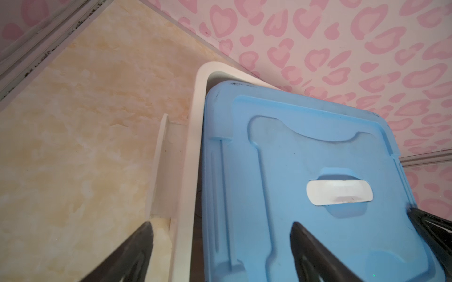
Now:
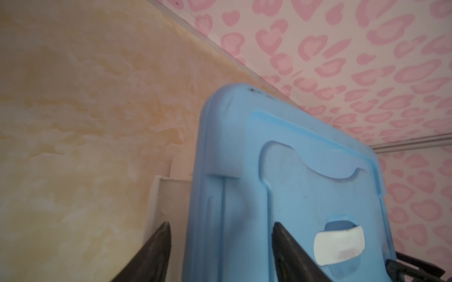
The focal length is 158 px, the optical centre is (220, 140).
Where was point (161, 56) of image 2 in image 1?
[193, 68]
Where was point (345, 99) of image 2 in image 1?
[358, 106]
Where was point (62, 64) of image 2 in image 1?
[131, 71]
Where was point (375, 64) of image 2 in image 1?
[379, 71]
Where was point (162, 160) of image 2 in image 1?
hidden
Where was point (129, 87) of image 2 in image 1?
[170, 87]
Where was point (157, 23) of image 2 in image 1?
[191, 46]
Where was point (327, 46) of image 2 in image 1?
[330, 57]
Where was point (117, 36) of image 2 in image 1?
[164, 54]
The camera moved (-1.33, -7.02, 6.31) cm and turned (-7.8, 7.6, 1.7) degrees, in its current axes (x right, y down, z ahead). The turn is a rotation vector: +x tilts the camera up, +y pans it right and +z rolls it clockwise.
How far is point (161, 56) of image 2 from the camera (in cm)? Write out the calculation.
Same point in image 1: (193, 68)
Lens distortion: small, but non-square pixels can throw off triangulation
Depth ~ 28.9 cm
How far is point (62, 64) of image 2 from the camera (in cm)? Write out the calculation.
Same point in image 1: (131, 71)
Lens distortion: small
Without the rotation = (131, 71) rotated by (7.8, -7.6, -1.7) degrees = (90, 39)
Disparity in x = 90 - 62 = 28 px
Pixels from centre = 90 - 220 = -130 px
Depth = (focal length * move right - pixels from centre * move ahead) / disparity = (158 * (-1.33) - (-130) * 6.31) / 28 = (-210.14 - (-820.3)) / 28 = 610.16 / 28 = 21.8 cm
